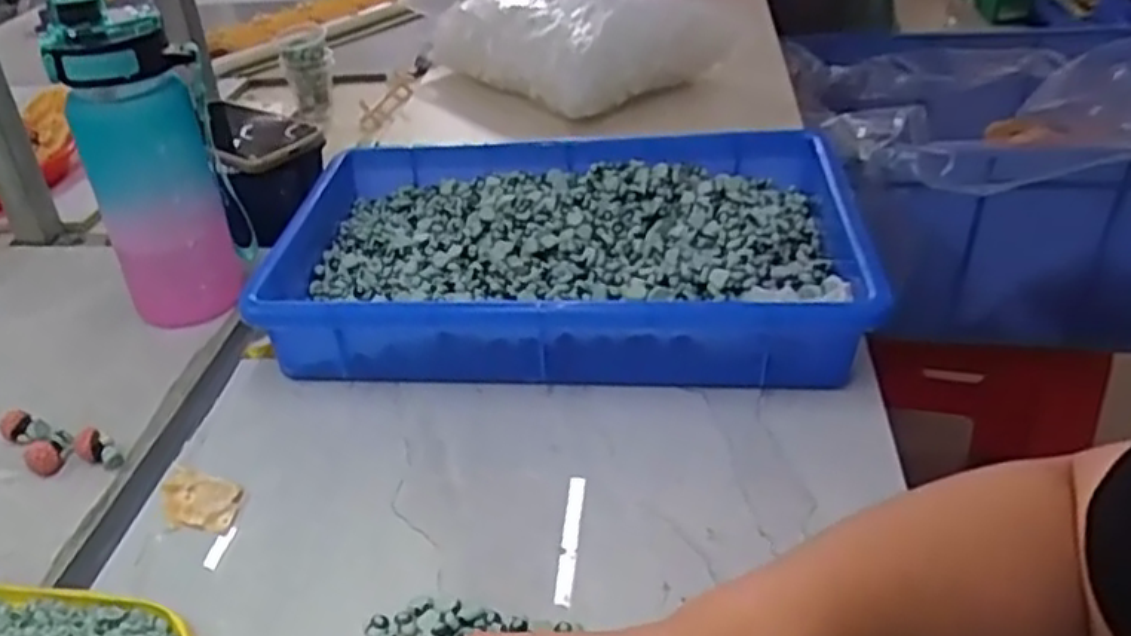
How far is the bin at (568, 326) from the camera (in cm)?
61.3
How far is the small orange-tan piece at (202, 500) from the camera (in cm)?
49.4
